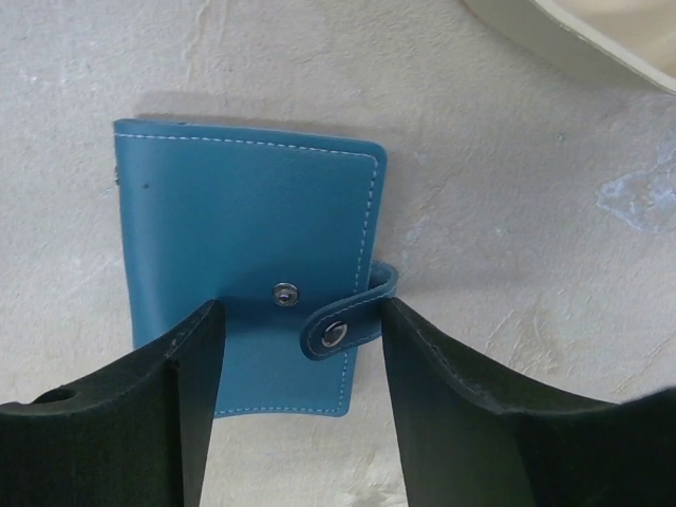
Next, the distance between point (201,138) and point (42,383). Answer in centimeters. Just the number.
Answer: 11.8
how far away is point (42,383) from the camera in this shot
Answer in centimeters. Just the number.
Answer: 16.7
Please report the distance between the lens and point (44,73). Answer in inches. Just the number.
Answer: 5.0
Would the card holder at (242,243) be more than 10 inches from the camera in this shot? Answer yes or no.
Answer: no
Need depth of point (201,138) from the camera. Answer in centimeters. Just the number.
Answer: 12.8
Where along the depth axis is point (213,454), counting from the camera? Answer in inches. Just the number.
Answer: 7.5
